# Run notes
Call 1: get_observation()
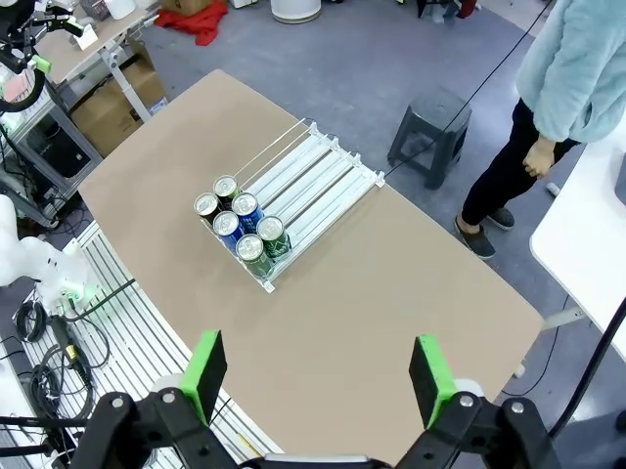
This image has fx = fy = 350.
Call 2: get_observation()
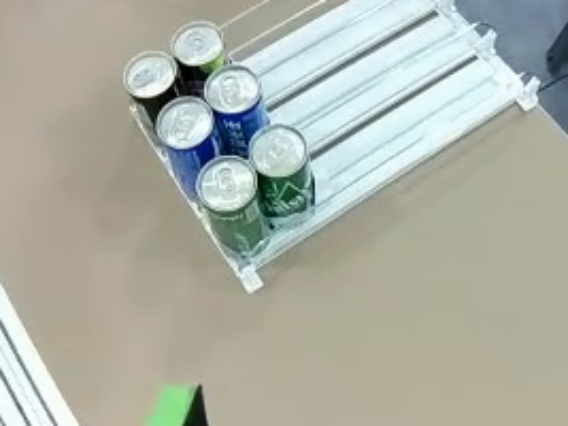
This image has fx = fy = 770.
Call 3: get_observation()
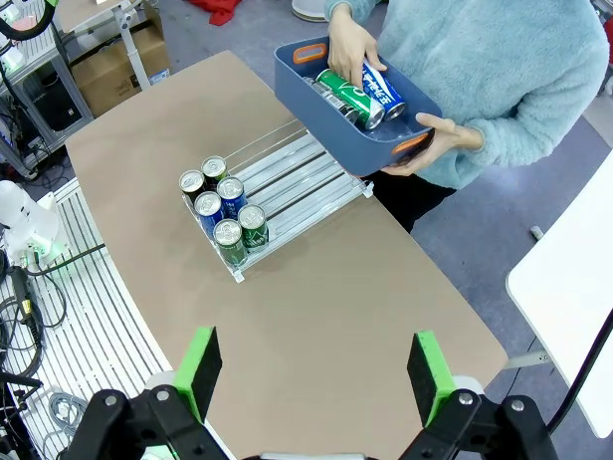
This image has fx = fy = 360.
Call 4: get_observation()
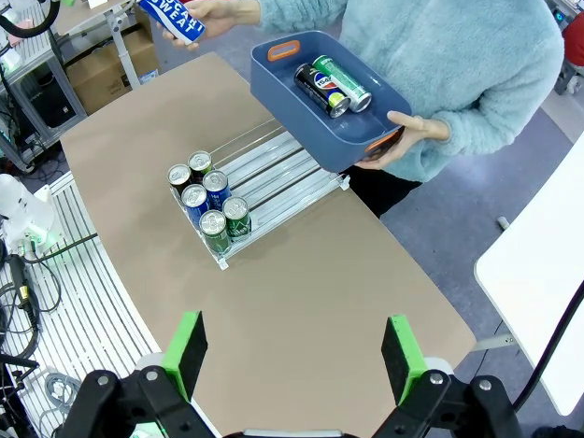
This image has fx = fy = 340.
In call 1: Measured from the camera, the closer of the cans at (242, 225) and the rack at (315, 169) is the cans.
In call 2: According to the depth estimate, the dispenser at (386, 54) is 0.84 m from the camera.
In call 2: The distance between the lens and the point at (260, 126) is 0.72 m.
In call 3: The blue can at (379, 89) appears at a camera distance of 0.60 m.
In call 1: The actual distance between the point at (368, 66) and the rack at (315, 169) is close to 1.70 m.
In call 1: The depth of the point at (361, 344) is 0.70 m.
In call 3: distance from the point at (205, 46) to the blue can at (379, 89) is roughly 2.18 m
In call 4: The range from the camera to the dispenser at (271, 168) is 0.85 m.
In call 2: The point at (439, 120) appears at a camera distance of 0.81 m.
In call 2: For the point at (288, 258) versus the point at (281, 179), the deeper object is the point at (288, 258).
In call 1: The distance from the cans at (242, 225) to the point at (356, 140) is 1.42 m.
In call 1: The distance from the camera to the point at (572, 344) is 1.46 m.
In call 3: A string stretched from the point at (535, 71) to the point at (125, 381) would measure 1.11 m.
